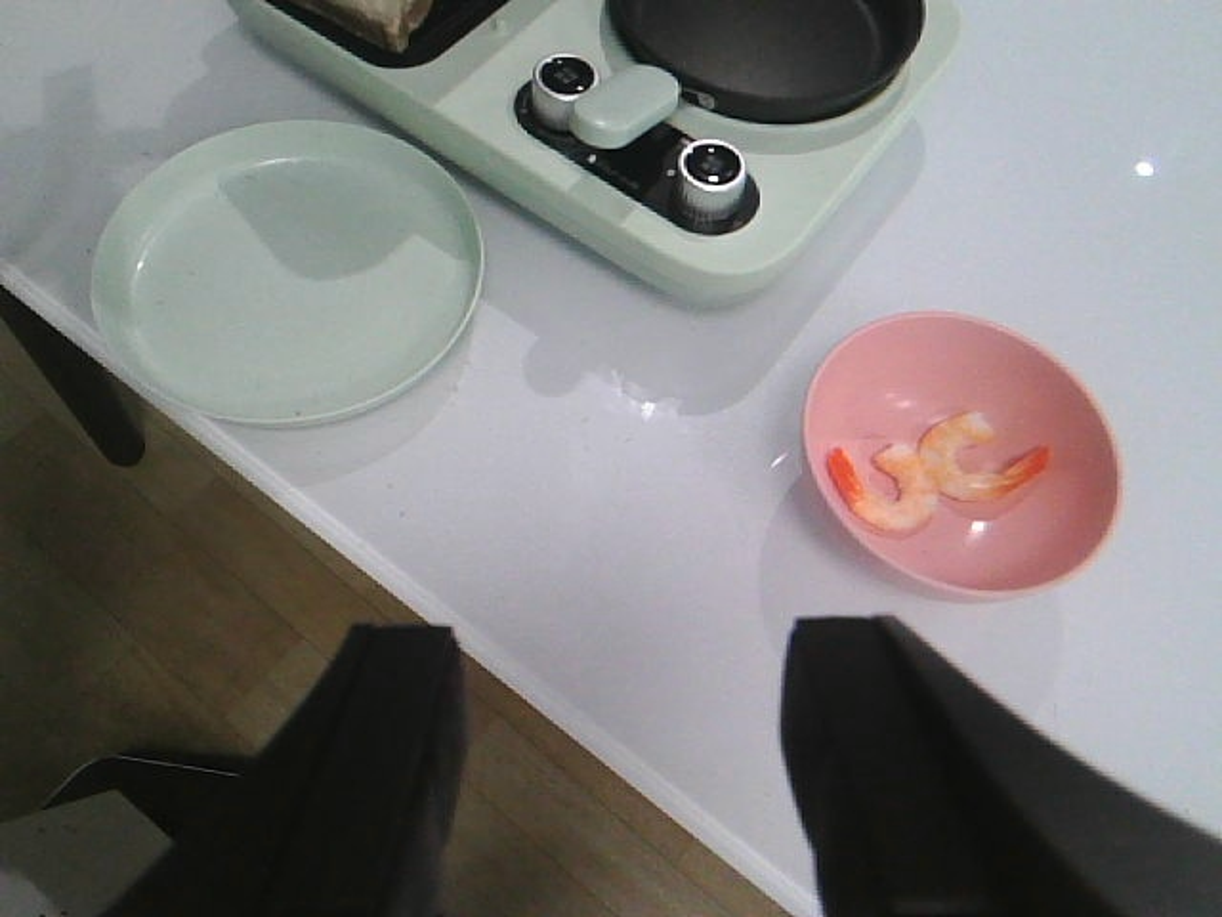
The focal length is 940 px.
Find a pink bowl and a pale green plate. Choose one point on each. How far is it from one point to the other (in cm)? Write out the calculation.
Pink bowl: at (909, 371), depth ≈ 43.7 cm
Pale green plate: at (287, 276), depth ≈ 47.2 cm
Difference in the image plane ≈ 30.4 cm
Depth difference = 47.2 - 43.7 = 3.5 cm
Distance = √(difference in the image plane² + depth difference²) = √(30.4² + 3.5²) = 30.6 cm
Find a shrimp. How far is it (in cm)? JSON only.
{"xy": [961, 430], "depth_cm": 43.9}
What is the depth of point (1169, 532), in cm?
44.5
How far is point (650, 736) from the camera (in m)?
0.386
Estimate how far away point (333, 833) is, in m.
0.076
